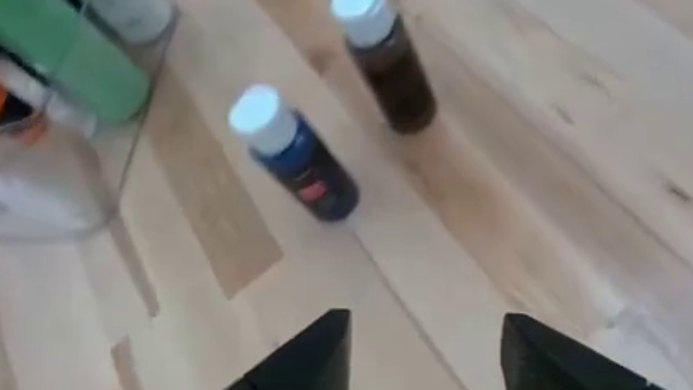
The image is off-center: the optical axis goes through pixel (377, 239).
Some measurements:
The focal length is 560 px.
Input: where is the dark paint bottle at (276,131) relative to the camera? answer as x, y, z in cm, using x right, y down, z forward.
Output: (-4.9, -5.2, 26.4)
